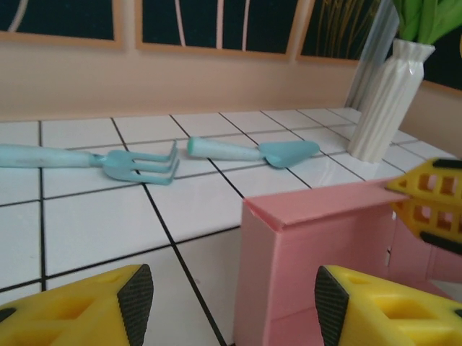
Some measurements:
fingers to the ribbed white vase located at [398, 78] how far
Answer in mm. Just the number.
426
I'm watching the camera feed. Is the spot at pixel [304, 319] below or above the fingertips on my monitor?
below
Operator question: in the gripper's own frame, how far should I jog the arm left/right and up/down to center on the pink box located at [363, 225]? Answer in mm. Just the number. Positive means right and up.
97, -54
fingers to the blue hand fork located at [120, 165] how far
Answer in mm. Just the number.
282
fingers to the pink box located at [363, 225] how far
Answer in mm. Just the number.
151
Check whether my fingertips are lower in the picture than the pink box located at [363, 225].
yes
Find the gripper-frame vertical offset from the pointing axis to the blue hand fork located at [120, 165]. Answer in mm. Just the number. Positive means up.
-69
